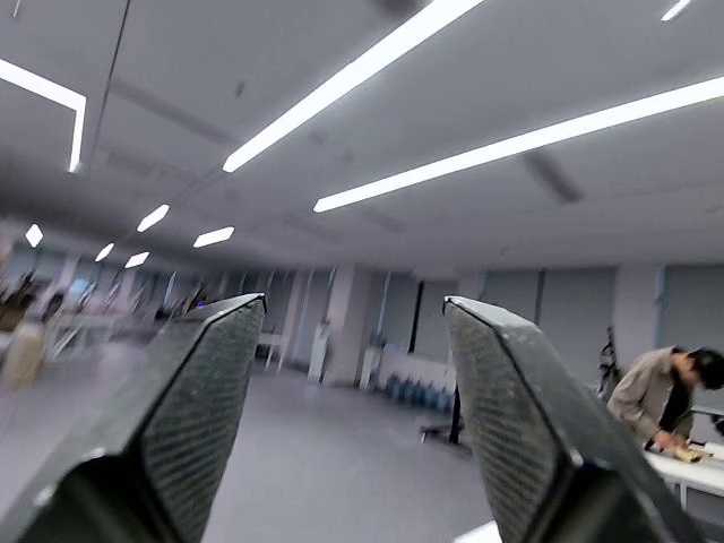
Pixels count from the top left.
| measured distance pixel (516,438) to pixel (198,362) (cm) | 6.0 |
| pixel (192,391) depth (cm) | 6.3 |
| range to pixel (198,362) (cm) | 6.5 |
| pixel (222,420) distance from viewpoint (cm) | 7.2 |
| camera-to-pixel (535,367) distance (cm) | 6.1 |
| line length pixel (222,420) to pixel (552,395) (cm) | 6.4 |
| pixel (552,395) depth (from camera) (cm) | 5.7 |
